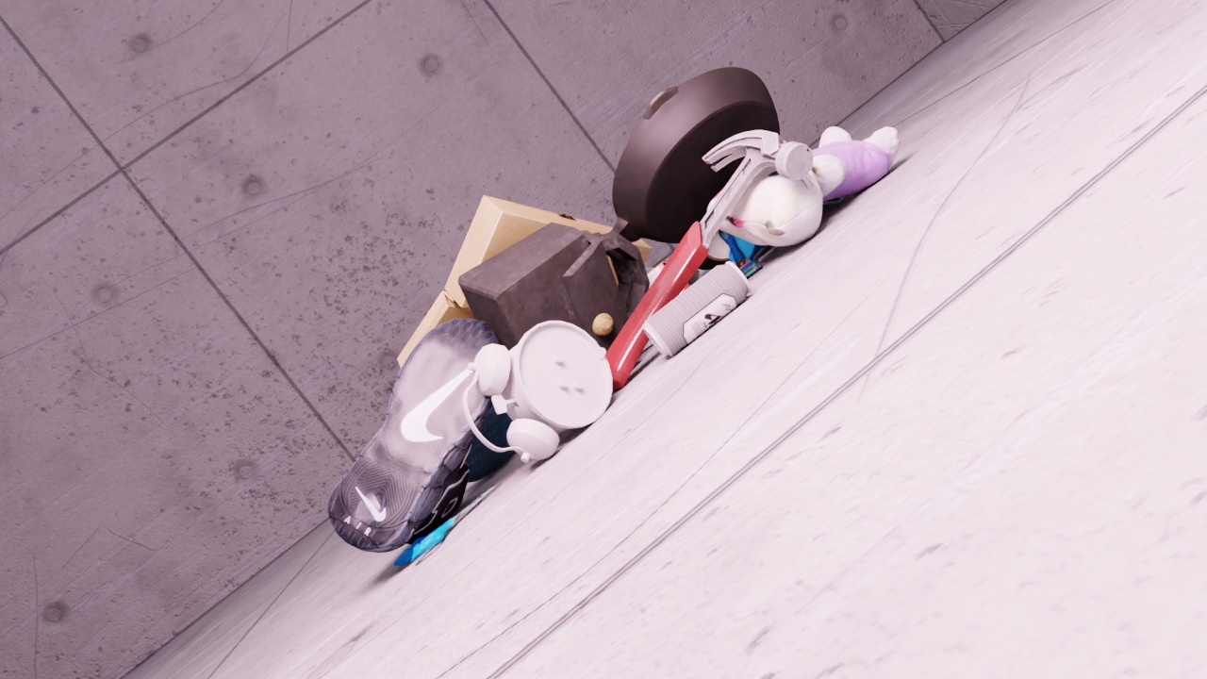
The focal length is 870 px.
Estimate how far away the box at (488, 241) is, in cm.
108.3
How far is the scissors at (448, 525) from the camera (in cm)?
83.6
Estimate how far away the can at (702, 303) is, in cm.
84.8
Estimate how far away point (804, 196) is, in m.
0.922
